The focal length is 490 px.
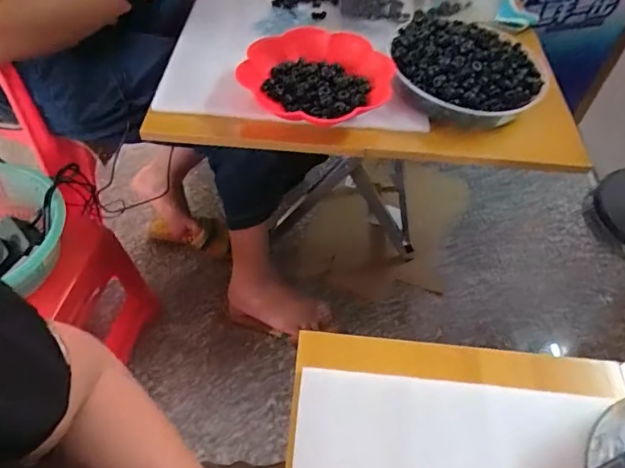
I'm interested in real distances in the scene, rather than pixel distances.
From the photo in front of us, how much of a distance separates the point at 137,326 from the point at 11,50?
1.747 feet

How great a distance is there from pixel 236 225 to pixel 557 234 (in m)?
0.81

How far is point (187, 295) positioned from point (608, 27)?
1.25 metres

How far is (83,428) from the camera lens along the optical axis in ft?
1.06

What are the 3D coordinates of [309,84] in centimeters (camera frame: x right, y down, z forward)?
(-0.5, -20.9, 67.4)

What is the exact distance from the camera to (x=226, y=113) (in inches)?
26.17

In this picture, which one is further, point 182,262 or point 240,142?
point 182,262

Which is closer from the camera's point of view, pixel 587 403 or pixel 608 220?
pixel 587 403

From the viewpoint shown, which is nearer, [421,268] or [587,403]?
[587,403]

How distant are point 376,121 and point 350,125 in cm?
3.6

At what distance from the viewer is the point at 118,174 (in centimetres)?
128.2

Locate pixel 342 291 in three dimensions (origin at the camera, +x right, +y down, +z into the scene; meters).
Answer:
(0.067, 0.129, 1.095)

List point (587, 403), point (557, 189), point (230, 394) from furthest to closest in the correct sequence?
point (557, 189)
point (230, 394)
point (587, 403)

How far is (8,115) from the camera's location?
0.87 meters

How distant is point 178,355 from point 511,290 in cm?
76.3

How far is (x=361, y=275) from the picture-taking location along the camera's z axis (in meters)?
1.12

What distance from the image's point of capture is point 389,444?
1.374 ft

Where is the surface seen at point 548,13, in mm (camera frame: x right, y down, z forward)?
(608, -570, 1254)

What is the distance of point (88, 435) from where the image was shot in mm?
321

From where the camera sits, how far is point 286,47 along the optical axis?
0.70 meters

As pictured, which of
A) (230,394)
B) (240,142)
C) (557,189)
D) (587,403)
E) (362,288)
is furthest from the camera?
(557,189)

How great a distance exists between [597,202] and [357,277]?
69.4 cm

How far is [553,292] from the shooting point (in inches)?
45.91
